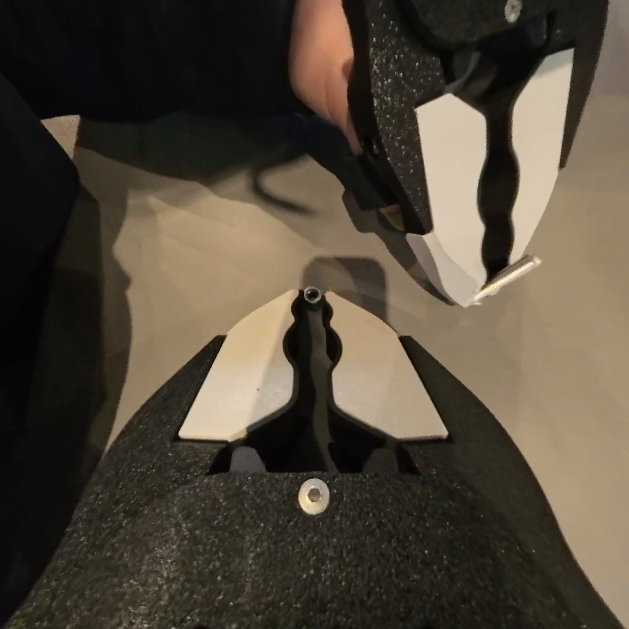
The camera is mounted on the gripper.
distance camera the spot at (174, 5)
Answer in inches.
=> Roughly 4.4 in from the viewpoint.
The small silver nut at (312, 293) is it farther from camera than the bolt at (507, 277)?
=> Yes
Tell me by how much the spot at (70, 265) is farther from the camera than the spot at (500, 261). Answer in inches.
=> It's 0.9 in deeper.
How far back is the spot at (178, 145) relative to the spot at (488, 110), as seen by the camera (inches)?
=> I'd say 2.7 in.
